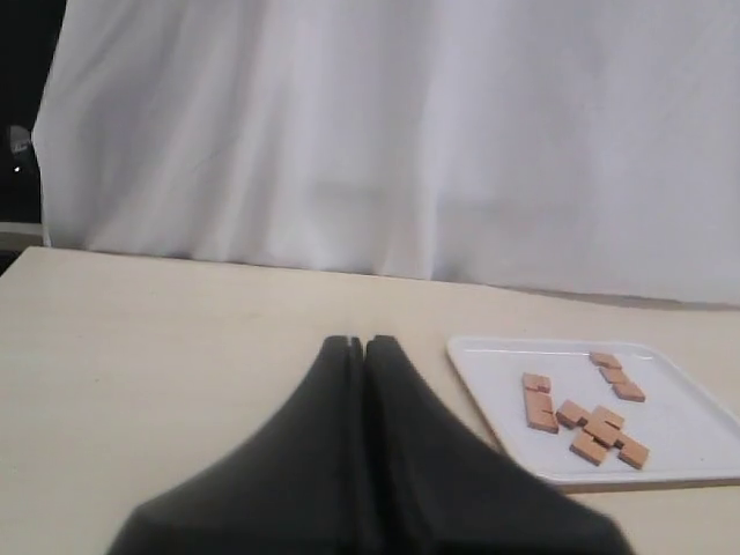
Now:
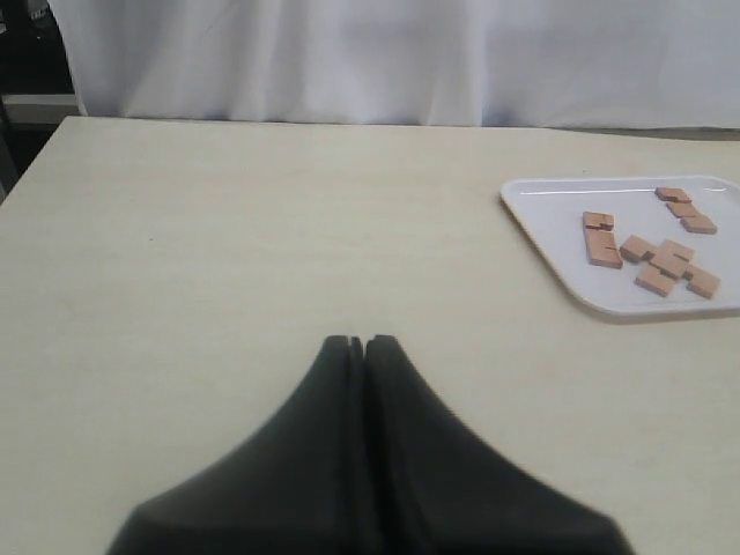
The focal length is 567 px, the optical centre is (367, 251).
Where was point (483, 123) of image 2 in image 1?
[433, 277]
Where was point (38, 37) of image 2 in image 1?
[17, 169]
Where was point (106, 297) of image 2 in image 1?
[41, 442]
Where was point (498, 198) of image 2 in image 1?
[444, 353]
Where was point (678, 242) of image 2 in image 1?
[609, 409]
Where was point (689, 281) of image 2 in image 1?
[620, 450]
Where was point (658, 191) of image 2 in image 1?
[591, 356]
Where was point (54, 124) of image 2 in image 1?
[15, 252]
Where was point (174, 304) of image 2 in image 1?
[110, 453]
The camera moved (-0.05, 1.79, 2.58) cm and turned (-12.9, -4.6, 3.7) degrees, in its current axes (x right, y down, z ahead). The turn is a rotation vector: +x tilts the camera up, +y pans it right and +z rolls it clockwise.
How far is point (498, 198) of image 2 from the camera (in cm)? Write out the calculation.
Match in image 1: (444, 353)
Lens distortion: small
Without the rotation = (444, 353) rotated by (12.9, 4.6, -3.7) degrees = (492, 218)
Disparity in y = 218 - 198 = 20 px
Pixels from centre = 218 - 251 = -33 px
Depth = (focal length * move down - pixels from centre * move ahead) / disparity = (567 * 1.79 - (-33) * 2.58) / 20 = (1014.93 - (-85.14)) / 20 = 1100.07 / 20 = 55.0 cm
